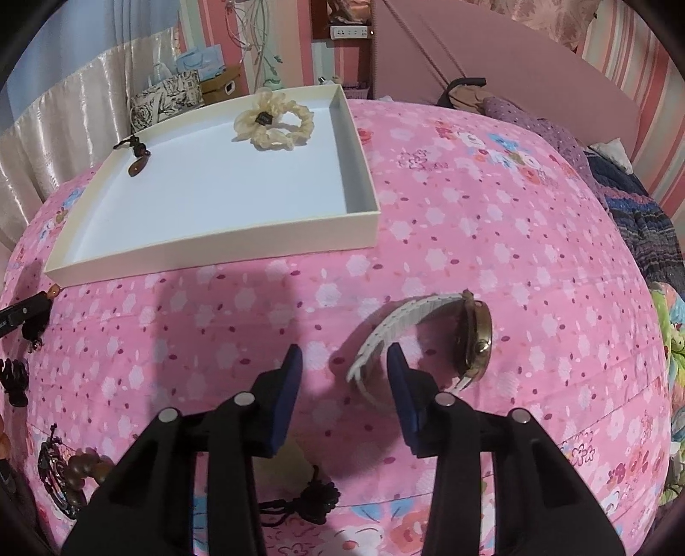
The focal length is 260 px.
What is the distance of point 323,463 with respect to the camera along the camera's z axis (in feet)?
0.36

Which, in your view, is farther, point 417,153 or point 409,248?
point 417,153

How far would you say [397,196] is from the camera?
0.20 metres

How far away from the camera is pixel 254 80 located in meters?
0.84

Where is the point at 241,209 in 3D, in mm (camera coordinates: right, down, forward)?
(-82, -58, 197)

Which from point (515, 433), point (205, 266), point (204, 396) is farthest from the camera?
point (205, 266)

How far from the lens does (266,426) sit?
65 mm

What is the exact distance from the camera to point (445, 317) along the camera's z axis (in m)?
0.15

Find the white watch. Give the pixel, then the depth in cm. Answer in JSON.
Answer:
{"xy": [428, 338], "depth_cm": 14.4}

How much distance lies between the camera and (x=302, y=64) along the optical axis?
0.81m

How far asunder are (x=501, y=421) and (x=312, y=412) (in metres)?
0.09

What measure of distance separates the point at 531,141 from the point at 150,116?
956mm

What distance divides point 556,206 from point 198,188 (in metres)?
0.36

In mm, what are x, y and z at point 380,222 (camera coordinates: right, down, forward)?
(27, -42, 184)

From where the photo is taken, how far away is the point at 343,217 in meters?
0.14

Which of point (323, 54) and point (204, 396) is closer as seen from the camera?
point (204, 396)

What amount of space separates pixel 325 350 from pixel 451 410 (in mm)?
86

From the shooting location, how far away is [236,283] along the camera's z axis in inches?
6.46
